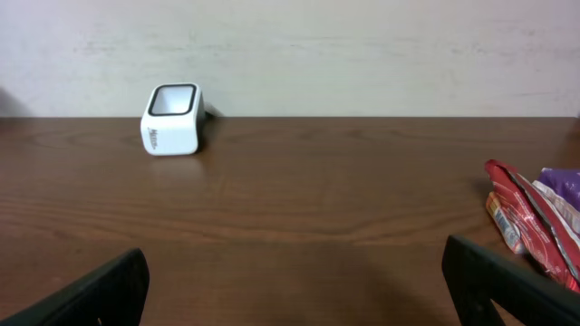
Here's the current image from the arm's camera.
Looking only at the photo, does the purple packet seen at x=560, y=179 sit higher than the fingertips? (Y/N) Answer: Y.
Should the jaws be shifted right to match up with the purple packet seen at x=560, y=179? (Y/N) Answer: Y.
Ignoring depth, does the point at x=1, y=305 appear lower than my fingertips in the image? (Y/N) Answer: Y.
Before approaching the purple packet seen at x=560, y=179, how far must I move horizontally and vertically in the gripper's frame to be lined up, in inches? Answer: Right 11.9 inches, then down 3.2 inches.
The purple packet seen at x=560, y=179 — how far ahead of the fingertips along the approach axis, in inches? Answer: 8.6 inches.
